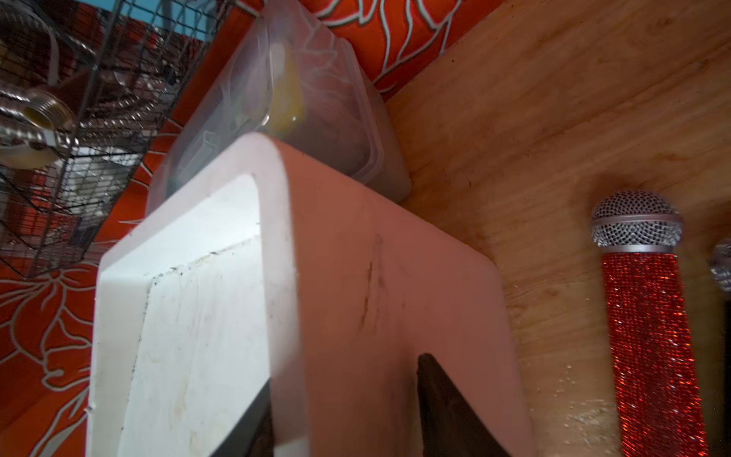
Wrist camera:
the spot at (640, 278) depth (from camera): 191 mm
farthest of the spot at (456, 121) and the spot at (189, 415): the spot at (456, 121)
camera-nearest of the spot at (409, 390) and the spot at (260, 83): the spot at (409, 390)
depth to the spot at (575, 171): 254 mm
the spot at (551, 113) depth: 279 mm
line length the spot at (575, 171) to the spot at (409, 390): 279 mm
distance between the spot at (189, 415) and the spot at (551, 113): 407 mm
the spot at (260, 83) ↔ the spot at (640, 278) distance: 372 mm
